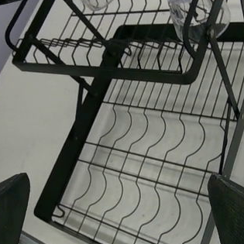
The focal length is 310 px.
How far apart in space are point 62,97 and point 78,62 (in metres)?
0.097

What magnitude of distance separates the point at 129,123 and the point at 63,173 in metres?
0.153

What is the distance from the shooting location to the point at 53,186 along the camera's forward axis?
1.807ft

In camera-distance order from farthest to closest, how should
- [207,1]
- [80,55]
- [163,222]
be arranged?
1. [80,55]
2. [163,222]
3. [207,1]

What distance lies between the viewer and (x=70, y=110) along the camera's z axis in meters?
0.678

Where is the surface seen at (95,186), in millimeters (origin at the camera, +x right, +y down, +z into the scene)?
(-50, 118, 554)

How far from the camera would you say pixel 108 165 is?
1.834ft

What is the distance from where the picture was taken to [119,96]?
617 mm

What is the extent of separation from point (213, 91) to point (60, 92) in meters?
0.358

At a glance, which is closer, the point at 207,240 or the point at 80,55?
the point at 207,240

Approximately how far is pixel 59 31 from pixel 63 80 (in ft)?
0.561

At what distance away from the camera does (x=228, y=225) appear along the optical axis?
0.124 m

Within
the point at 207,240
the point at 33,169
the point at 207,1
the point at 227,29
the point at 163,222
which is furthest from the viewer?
the point at 33,169

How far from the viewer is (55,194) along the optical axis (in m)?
0.558

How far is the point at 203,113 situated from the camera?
1.694 feet

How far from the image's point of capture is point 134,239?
0.478m

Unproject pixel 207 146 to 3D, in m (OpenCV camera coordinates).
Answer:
(0.137, 0.040, 0.487)

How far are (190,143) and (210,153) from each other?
38 millimetres

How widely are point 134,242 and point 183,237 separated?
0.079m

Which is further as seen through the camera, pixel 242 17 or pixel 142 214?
pixel 242 17

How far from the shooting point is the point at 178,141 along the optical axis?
20.29 inches

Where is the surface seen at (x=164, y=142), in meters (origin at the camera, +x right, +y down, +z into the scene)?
(0.073, 0.036, 0.526)

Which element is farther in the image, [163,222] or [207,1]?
[163,222]
